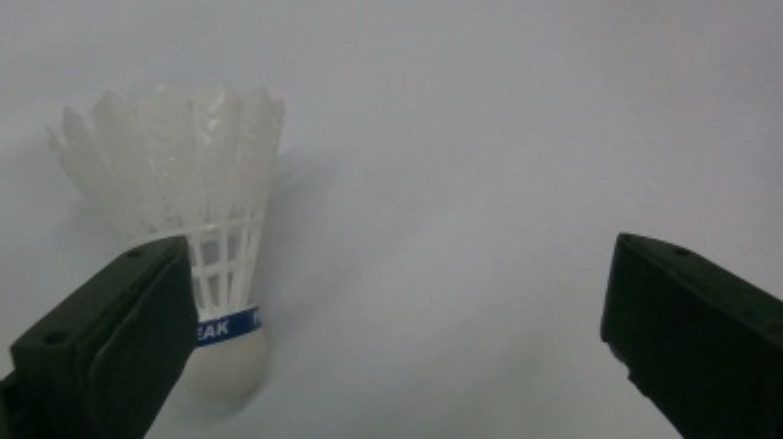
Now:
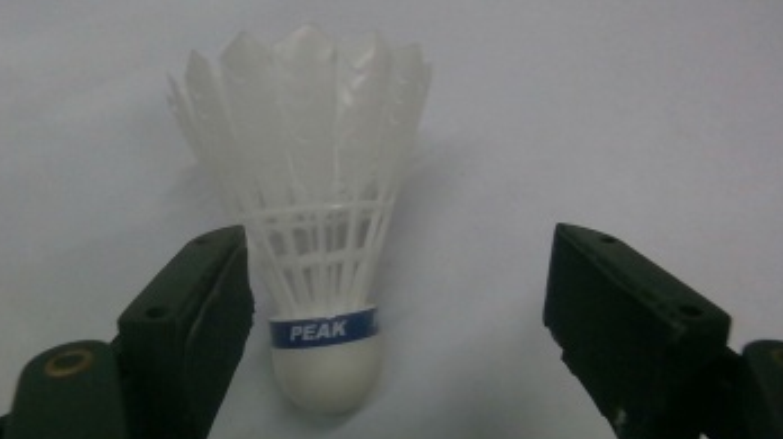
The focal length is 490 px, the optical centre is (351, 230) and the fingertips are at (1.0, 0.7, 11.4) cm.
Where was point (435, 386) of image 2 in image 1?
[319, 366]
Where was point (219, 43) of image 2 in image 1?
[89, 99]
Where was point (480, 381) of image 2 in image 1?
[358, 358]
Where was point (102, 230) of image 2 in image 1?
out of view
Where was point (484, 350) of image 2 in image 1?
[360, 331]
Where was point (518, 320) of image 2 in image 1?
[388, 304]
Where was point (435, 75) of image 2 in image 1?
[288, 107]
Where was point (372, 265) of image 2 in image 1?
[249, 271]
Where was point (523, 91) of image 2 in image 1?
[376, 107]
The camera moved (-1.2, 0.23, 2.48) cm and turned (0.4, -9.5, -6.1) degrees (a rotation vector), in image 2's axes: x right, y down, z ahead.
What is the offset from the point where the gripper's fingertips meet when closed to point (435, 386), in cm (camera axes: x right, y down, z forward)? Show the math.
Match in image 1: (319, 366)
Lens distortion: small
With the camera's turn undone = (319, 366) rotated by (-0.4, 9.5, 6.1) degrees = (386, 370)
Shift in x = 386 - 435 = -49 px
Pixels from centre = 386 - 351 = 35 px
Depth = (focal length * move right - pixels from centre * move ahead) / shift = (490 * (-1.2) - 35 * 2.48) / (-49) = (-588 - 86.8) / (-49) = -674.8 / (-49) = 13.8 cm
Right of the camera = (x - centre x) * depth / focal length = (435 - 351) * 13.8 / 490 = 2.4 cm
Down from the camera = (y - centre y) * depth / focal length = (386 - 230) * 13.8 / 490 = 4.4 cm
From the fingertips = (right, down, depth) - fingertips = (2.4, 4.4, 13.8) - (1.0, 0.7, 11.4) = (1.4, 3.7, 2.4) cm
Between the fingers? no
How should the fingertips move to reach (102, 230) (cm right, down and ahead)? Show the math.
Match in image 1: out of view, so can't triangulate
Estimated depth ~ 13.7 cm
Right of the camera = (x - centre x) * depth / focal length = (102 - 351) * 13.7 / 490 = -7.0 cm
Down from the camera = (y - centre y) * depth / focal length = (230 - 230) * 13.7 / 490 = 0.0 cm
From the fingertips = (right, down, depth) - fingertips = (-7.0, 0.0, 13.7) - (1.0, 0.7, 11.4) = (-8.0, -0.7, 2.3) cm
Between the fingers? no
